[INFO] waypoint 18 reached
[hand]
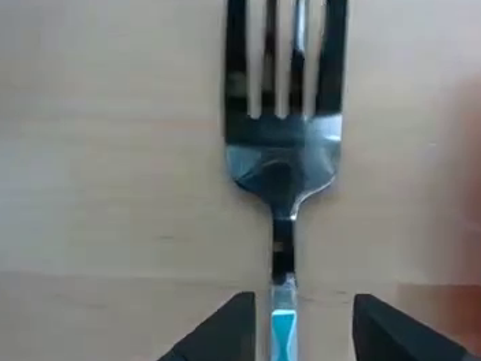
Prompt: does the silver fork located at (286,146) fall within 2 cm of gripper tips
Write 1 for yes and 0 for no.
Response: 0

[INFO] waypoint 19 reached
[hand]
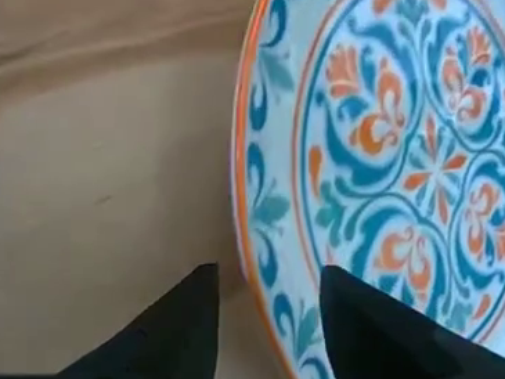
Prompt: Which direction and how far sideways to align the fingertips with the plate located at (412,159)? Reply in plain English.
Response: 5.3 cm right, more or less.

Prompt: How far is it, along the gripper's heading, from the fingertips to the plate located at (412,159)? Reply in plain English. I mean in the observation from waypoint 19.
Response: 5.4 cm or so.

